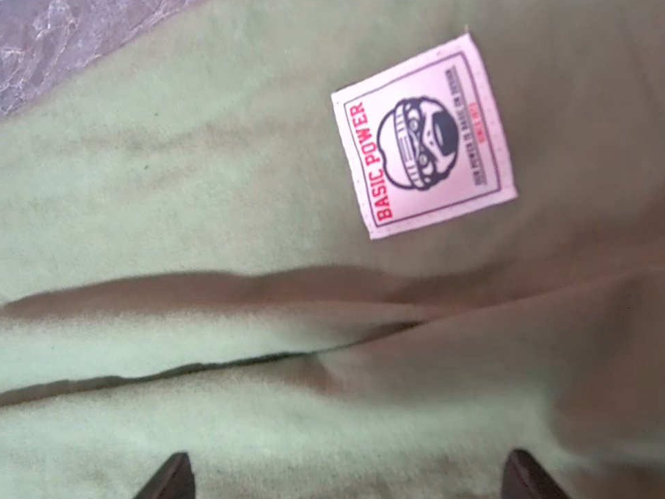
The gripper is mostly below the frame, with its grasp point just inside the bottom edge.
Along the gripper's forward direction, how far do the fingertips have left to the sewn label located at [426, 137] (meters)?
0.064 meters

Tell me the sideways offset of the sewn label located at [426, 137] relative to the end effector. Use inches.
1.0 inches to the right

